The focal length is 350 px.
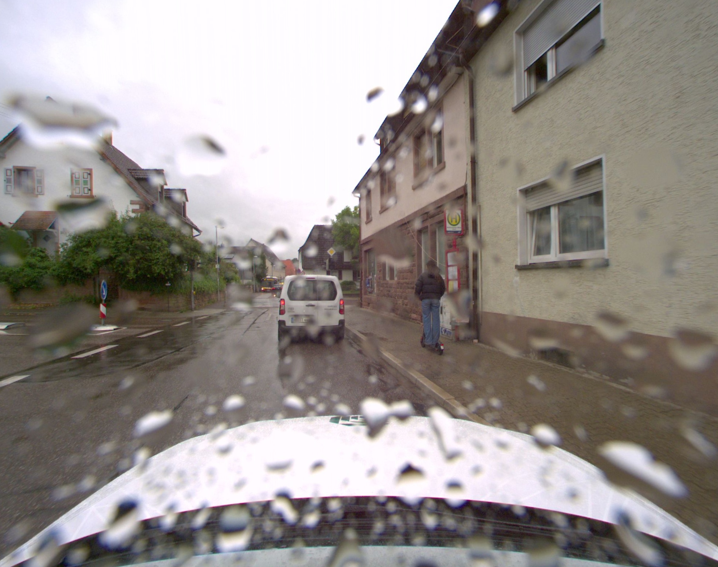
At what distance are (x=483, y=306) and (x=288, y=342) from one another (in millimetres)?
4712

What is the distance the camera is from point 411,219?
12070mm

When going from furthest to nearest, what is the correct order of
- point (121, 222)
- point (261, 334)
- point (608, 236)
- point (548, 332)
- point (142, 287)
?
point (121, 222)
point (142, 287)
point (261, 334)
point (548, 332)
point (608, 236)

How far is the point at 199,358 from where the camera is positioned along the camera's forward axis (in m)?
7.37

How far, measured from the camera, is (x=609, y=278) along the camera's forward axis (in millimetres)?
4727

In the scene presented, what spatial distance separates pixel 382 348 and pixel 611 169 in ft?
16.8

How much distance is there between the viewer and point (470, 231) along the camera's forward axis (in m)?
8.21

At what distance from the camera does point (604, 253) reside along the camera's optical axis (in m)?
4.81

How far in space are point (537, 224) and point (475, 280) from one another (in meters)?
1.85

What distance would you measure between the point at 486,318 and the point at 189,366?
19.8 feet

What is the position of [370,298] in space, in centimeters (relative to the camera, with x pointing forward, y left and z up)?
(1809, -57, -77)

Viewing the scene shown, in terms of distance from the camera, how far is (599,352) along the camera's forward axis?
488 cm

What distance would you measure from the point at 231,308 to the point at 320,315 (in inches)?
631

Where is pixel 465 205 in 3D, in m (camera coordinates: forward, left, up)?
(8.48, -2.53, 1.83)

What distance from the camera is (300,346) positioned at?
8748mm

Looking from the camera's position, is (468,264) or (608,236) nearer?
(608,236)

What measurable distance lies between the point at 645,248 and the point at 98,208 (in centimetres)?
2429

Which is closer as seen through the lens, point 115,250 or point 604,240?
point 604,240

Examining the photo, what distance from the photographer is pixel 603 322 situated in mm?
4827

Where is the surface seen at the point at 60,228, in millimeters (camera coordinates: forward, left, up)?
(19514, 16716, 3059)

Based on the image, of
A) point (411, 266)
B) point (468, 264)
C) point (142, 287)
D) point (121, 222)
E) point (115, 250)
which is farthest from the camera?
point (121, 222)

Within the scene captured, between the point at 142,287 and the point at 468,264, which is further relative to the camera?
the point at 142,287

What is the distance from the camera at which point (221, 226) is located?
29.6 meters
